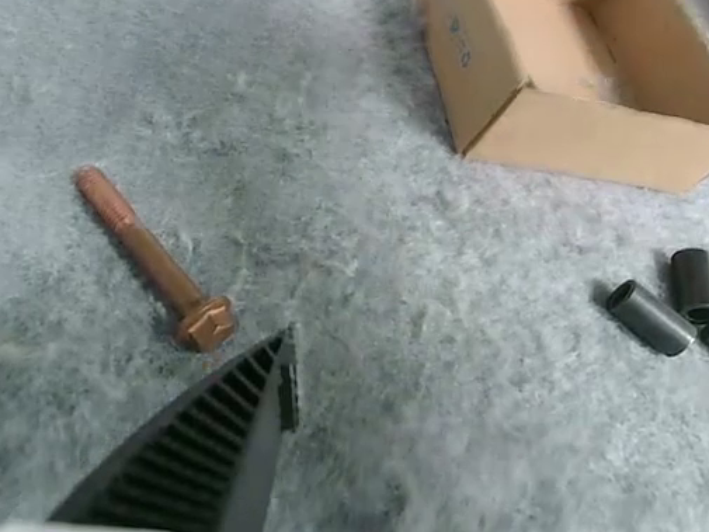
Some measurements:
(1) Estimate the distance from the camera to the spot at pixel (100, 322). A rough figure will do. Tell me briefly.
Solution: 19 cm from the camera.
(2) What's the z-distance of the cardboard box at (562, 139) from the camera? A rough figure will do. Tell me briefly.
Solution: 29 cm, roughly.
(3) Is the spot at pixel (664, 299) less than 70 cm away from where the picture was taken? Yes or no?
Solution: yes
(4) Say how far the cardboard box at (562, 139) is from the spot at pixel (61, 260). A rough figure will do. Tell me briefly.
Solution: Best guess: 22 cm.
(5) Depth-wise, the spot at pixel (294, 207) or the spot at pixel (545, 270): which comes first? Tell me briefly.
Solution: The spot at pixel (294, 207).
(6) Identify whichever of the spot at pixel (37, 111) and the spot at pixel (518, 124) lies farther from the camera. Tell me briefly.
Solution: The spot at pixel (518, 124), it's more distant.
